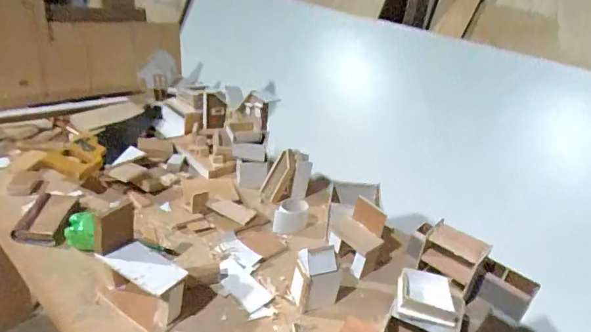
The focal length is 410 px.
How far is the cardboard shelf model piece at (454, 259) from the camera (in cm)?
63.1
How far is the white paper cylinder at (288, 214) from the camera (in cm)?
76.4
